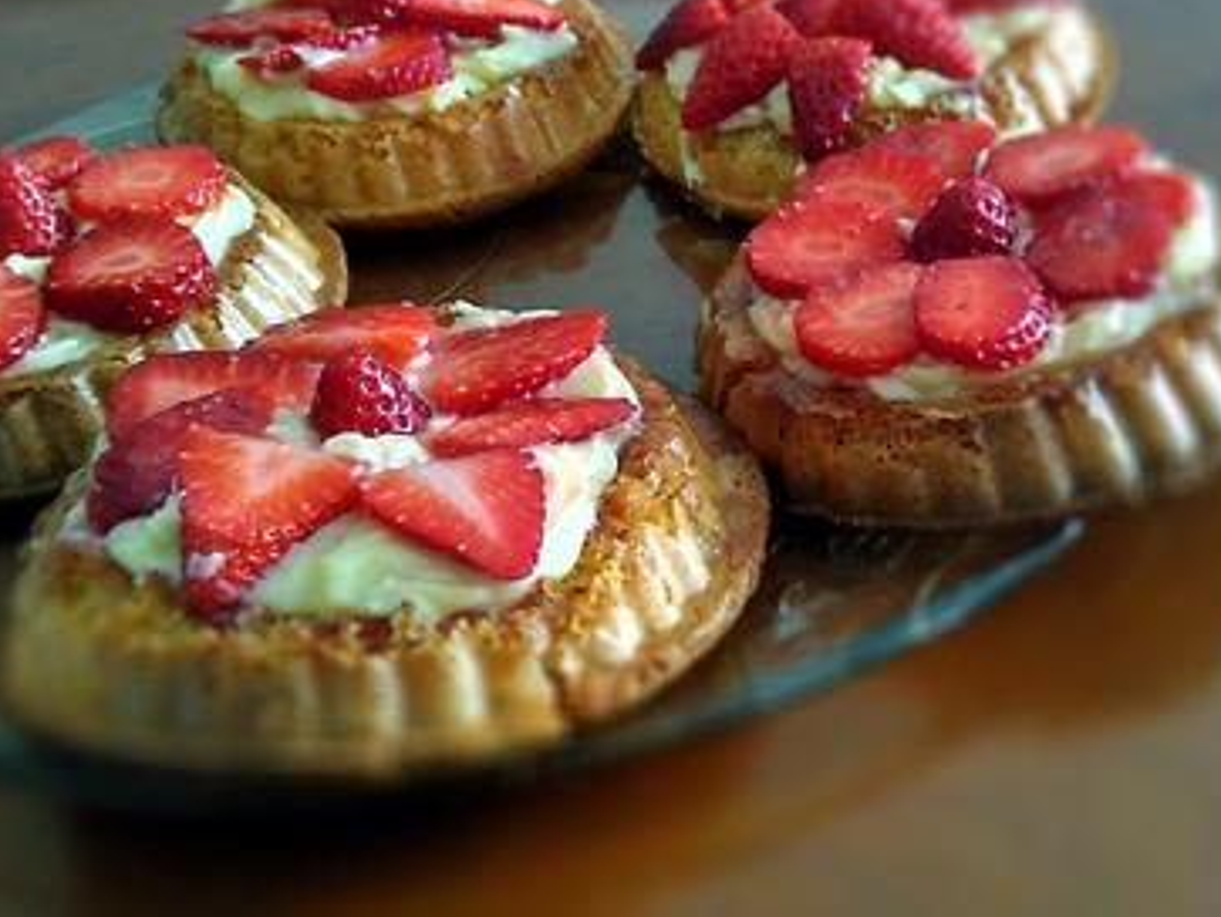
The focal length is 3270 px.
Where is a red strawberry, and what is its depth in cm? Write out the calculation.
Position in the image: (531, 426)
Edges: (426, 443), (632, 409)
Apparent size = √((632 - 426)² + (443 - 409)²) = 209 px
Physical size ≈ 2.9 cm
Distance = focal length × physical size / apparent size = 3270 × 2.9 / 209 = 45.4 cm
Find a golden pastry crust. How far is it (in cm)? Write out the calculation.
Position in the image: (403, 662)
Edges: (18, 709), (760, 561)
Apparent size = √((760 - 18)² + (709 - 561)²) = 757 px
Physical size ≈ 10.2 cm
Distance = focal length × physical size / apparent size = 3270 × 10.2 / 757 = 44.1 cm
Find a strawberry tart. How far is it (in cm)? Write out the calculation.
Position in the image: (382, 547)
Edges: (18, 608), (760, 480)
Apparent size = √((760 - 18)² + (608 - 480)²) = 753 px
Physical size ≈ 10.3 cm
Distance = focal length × physical size / apparent size = 3270 × 10.3 / 753 = 44.7 cm
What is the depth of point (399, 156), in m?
0.57
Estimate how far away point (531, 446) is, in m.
0.46
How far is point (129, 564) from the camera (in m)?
0.45
